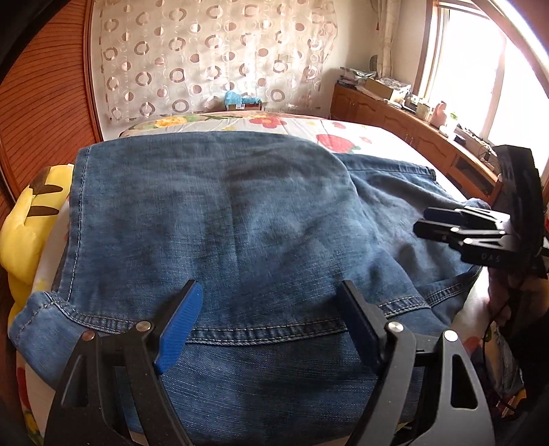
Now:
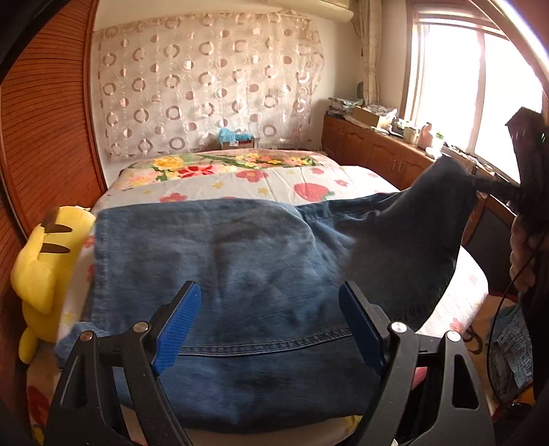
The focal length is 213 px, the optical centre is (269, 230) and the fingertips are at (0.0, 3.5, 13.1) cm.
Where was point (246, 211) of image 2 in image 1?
[271, 144]
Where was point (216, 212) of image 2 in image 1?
[232, 145]
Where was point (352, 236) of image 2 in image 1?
[388, 193]
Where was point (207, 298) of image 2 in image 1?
[217, 252]
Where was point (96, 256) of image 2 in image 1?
[72, 203]
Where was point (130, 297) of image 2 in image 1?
[110, 255]
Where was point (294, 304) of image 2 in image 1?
[342, 264]
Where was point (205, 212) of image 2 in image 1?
[217, 143]
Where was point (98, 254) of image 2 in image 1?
[74, 199]
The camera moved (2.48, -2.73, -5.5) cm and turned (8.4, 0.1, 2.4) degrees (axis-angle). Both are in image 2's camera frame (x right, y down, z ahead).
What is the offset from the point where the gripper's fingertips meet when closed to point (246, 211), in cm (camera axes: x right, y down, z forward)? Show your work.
Match in image 1: (271, 144)
Lens distortion: too large to triangulate
Depth by eye ≈ 24.9 cm
Right of the camera = (x − centre x) × depth ÷ focal length = (246 − 269) × 24.9 ÷ 213 = -2.7 cm
Down from the camera = (y − centre y) × depth ÷ focal length = (211 − 230) × 24.9 ÷ 213 = -2.2 cm
Offset = (right, down, depth) − fingertips = (-2.7, -2.2, 24.9) − (0.0, 3.5, 13.1) = (-2.7, -5.7, 11.8) cm
Would the fingertips close on that exact spot? no
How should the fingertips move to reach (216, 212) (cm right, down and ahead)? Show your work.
Match in image 1: (232, 145)
Lens distortion: too large to triangulate
Depth by eye ≈ 24.3 cm
Right of the camera = (x − centre x) × depth ÷ focal length = (216 − 269) × 24.3 ÷ 213 = -6.0 cm
Down from the camera = (y − centre y) × depth ÷ focal length = (212 − 230) × 24.3 ÷ 213 = -2.1 cm
Offset = (right, down, depth) − fingertips = (-6.0, -2.1, 24.3) − (0.0, 3.5, 13.1) = (-6.0, -5.6, 11.2) cm
Would the fingertips close on that exact spot? no
